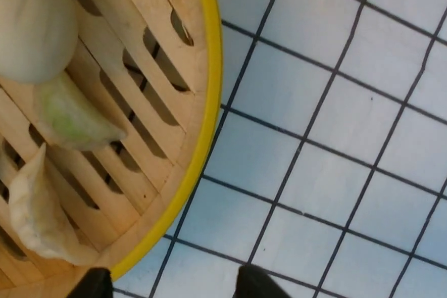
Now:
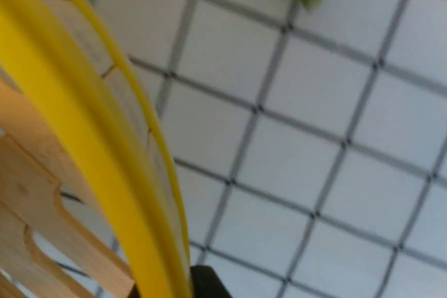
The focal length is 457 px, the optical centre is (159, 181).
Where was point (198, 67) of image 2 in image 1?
out of view
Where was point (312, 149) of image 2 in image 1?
out of view
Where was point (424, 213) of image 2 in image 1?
out of view
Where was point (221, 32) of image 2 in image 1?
out of view
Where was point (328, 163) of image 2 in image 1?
out of view
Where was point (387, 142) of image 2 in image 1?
out of view
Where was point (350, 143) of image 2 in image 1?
out of view
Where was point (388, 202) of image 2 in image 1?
out of view
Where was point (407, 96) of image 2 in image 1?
out of view
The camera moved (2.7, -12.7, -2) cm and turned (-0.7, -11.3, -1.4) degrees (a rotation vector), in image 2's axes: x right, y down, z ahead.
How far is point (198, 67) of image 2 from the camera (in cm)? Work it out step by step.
Match in image 1: out of view, so can't triangulate
Depth ≈ 23.0 cm
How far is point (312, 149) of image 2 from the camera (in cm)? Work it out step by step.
Match in image 1: out of view, so can't triangulate
Depth ≈ 23.6 cm
